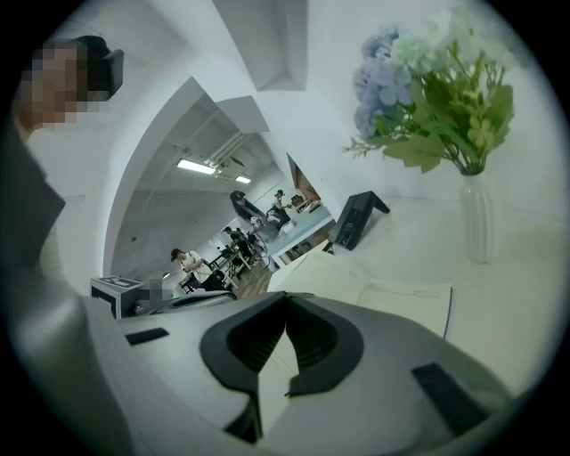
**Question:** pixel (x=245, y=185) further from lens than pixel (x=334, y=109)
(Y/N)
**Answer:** Y

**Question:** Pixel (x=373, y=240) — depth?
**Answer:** roughly 13.0 inches

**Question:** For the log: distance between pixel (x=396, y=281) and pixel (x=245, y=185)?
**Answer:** roughly 188.9 inches

